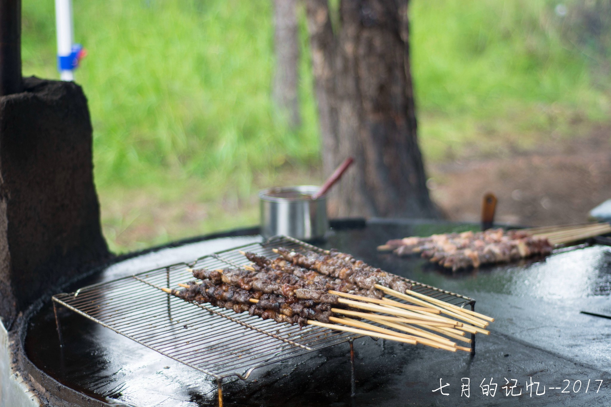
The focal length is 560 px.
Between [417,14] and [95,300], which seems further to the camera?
[417,14]

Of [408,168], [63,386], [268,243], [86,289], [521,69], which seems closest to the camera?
[63,386]

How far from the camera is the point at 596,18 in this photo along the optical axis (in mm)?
14172

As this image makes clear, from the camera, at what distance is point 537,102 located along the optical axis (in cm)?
1330

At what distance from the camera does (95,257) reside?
12.5ft

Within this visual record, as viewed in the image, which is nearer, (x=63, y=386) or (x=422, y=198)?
(x=63, y=386)

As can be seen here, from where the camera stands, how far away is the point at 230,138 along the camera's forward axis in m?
9.45

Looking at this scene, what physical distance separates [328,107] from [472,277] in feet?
11.6

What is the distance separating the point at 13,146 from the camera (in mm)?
3053

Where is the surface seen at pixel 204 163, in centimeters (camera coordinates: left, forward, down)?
(171, 938, -68)

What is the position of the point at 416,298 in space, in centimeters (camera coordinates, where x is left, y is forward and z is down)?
(-51, 256, 44)

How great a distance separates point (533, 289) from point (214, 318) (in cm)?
194

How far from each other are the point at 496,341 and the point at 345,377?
33.1 inches

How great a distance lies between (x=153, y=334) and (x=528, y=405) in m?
1.66

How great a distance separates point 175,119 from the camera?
9758mm

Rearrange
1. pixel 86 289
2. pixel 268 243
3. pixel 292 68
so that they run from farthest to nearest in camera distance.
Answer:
pixel 292 68, pixel 268 243, pixel 86 289

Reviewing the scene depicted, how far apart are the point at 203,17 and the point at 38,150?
393 inches

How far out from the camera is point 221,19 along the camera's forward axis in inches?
483

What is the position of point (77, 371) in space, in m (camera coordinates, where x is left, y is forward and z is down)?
(1.05, 2.55, 0.77)

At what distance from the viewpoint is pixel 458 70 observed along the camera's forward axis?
13.8 m

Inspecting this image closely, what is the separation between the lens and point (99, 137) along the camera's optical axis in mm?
9539

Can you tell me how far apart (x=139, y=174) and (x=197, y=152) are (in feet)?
3.60
